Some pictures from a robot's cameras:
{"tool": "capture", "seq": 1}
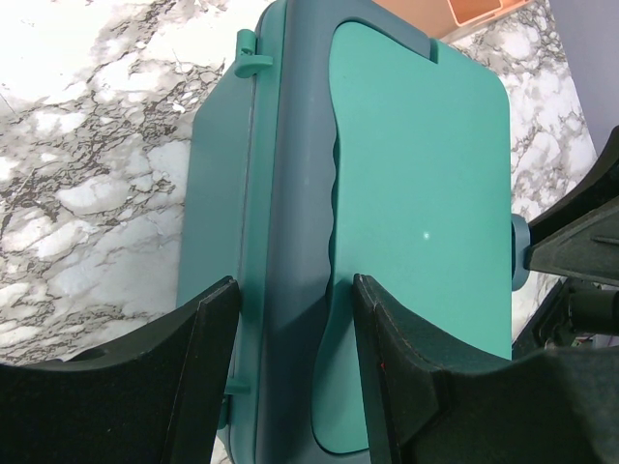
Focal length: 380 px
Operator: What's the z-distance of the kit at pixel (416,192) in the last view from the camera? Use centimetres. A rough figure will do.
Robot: 17 cm.
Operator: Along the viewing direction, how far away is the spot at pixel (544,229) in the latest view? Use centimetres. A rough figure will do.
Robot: 24 cm.
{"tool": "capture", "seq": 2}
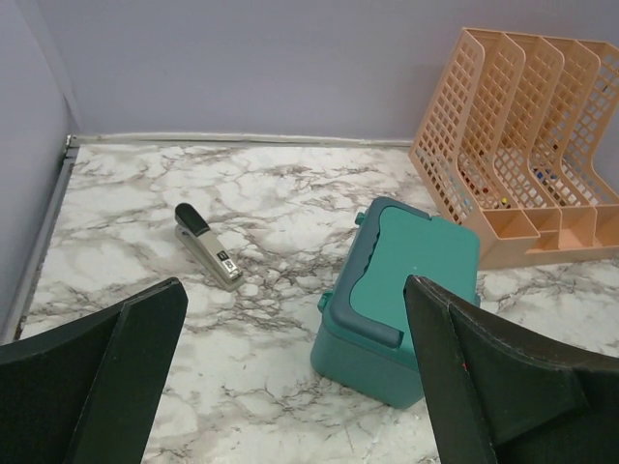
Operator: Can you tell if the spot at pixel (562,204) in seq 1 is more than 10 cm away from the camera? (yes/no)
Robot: Yes.
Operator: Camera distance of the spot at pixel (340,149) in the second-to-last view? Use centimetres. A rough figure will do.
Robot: 15 cm.
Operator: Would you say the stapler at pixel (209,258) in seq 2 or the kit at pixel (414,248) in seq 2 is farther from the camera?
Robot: The stapler.
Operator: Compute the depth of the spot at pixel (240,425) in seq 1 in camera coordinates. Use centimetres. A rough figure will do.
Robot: 14 cm.
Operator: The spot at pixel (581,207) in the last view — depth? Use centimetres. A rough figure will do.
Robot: 68 cm.
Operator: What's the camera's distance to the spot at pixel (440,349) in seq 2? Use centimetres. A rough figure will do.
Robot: 11 cm.
